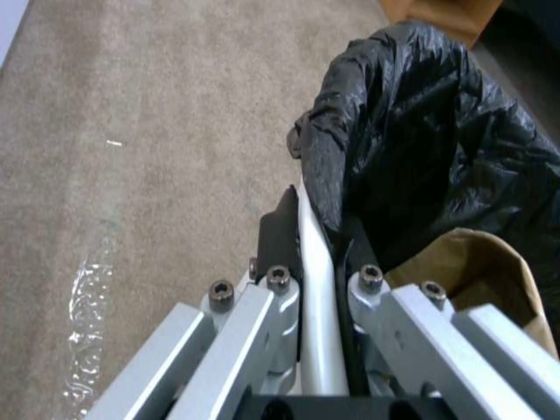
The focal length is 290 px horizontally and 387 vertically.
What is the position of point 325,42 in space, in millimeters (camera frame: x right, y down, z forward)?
(148, -404, 911)

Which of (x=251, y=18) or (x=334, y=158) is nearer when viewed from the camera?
(x=334, y=158)

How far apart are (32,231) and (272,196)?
396mm

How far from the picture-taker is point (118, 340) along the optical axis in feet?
1.306

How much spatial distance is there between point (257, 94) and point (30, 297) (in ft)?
1.731

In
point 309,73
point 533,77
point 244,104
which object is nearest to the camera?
point 244,104

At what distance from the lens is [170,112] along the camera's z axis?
1.982 feet

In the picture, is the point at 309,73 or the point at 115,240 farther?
the point at 309,73

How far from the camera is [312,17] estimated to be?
96.0 cm

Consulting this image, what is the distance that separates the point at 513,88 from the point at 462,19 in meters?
0.298

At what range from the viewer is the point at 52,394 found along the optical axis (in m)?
0.353

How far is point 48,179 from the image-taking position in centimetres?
46.8

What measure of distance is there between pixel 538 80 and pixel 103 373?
70.24 inches

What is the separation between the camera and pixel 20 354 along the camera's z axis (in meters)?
0.361

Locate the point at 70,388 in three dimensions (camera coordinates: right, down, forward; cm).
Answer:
(-26.7, 17.1, 36.0)

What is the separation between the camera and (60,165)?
1.587 feet

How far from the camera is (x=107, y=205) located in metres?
0.478

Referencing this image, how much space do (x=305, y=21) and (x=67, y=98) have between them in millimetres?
702

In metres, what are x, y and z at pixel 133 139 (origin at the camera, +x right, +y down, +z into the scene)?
(-0.284, -0.102, 0.549)

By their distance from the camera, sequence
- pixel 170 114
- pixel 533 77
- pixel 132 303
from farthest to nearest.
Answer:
1. pixel 533 77
2. pixel 170 114
3. pixel 132 303

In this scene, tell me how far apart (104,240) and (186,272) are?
5.33 inches

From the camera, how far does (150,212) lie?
0.494 m

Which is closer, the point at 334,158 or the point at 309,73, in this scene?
the point at 334,158
